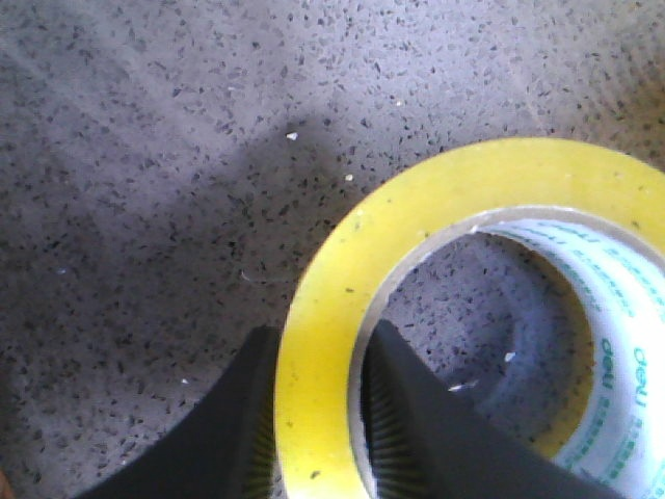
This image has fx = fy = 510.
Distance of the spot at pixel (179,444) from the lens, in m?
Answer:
0.068 m
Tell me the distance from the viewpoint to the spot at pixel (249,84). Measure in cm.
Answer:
17.6 cm
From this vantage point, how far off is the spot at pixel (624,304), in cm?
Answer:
12.6 cm
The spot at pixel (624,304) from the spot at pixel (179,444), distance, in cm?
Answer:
10.9 cm
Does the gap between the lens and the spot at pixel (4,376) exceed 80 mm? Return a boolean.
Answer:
True
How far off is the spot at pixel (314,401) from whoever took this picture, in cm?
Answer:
9.5 cm
